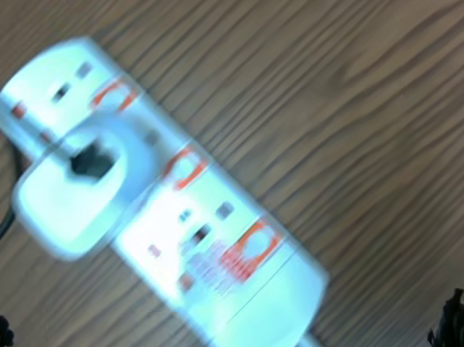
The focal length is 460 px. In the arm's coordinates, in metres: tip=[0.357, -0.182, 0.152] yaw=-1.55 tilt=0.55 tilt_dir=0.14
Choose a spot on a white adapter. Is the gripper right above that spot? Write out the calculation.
White adapter: at (124, 186)
Spot straight below the gripper: (238, 259)
Gap right in the picture ≈ -0.050 m
Gap up in the picture ≈ 0.034 m
Picture right, in the arm's axes = (cos(yaw), sin(yaw)) = (cos(-1.55), sin(-1.55)) = (0.021, -1.000)
Picture up, in the arm's axes = (-sin(yaw), cos(yaw)) = (1.000, 0.021)
Move = gap right × picture right + gap up × picture up = -0.050 × (0.021, -1.000) + 0.034 × (1.000, 0.021) = (0.033, 0.051) m
Target = tip + move = (0.357, -0.182) + (0.033, 0.051) = (0.390, -0.131) m
Distance to move = √(0.033² + 0.051²) = 0.061 m
Lined up (within 0.02 m)? 0.061 ≥ 0.02, so no
